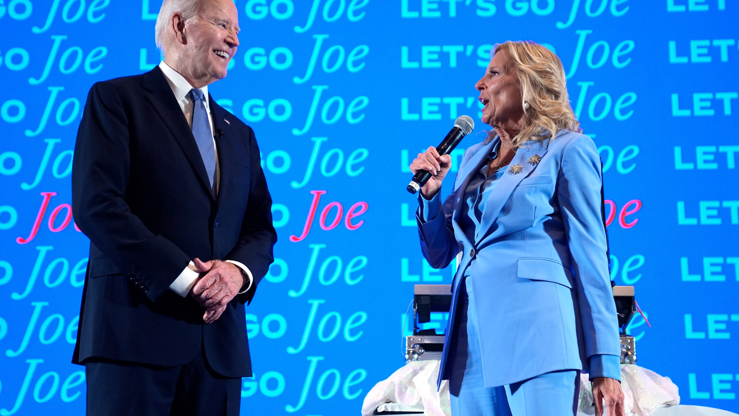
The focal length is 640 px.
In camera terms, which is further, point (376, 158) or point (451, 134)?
point (376, 158)

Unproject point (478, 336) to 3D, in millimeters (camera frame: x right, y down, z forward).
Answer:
(256, 302, 1511)

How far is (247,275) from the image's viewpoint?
5.37 feet

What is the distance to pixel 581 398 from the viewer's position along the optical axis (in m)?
2.18

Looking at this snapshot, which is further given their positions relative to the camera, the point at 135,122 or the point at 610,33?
the point at 610,33

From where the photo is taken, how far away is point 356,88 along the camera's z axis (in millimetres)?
3805

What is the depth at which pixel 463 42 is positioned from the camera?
3811 millimetres

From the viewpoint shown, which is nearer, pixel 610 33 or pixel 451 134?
pixel 451 134

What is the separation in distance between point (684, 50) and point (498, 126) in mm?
2477

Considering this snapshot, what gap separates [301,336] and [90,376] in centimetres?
214

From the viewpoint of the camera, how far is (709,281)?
3.51 meters

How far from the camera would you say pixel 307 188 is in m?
3.71

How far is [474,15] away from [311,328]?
6.75ft

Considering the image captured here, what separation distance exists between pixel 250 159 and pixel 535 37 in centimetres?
247

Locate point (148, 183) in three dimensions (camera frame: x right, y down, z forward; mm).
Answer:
(-538, -59, 1565)

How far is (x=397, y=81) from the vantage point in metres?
3.81

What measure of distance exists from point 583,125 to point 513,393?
2.64m

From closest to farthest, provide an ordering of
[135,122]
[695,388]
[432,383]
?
[135,122], [432,383], [695,388]

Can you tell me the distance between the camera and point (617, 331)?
1.42 meters

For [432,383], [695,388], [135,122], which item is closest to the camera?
[135,122]

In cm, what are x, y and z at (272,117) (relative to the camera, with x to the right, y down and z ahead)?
(-57, -53, 376)

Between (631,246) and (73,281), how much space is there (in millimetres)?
3129

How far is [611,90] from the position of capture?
3723mm
